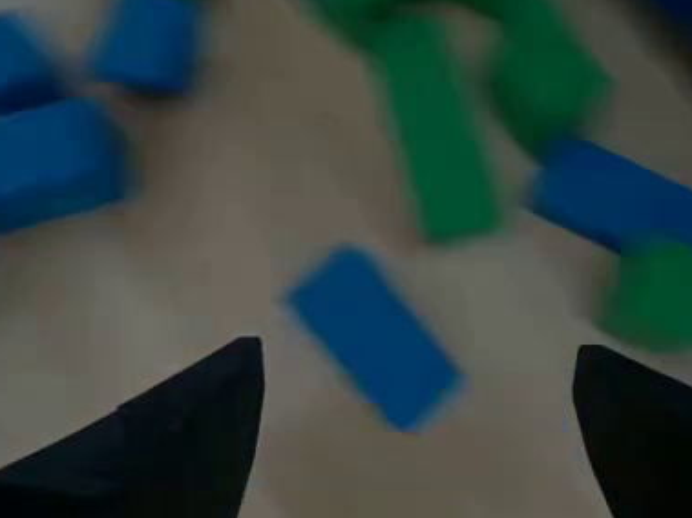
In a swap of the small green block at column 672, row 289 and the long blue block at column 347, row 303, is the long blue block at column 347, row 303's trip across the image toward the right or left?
right
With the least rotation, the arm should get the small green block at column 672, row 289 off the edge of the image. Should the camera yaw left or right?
left
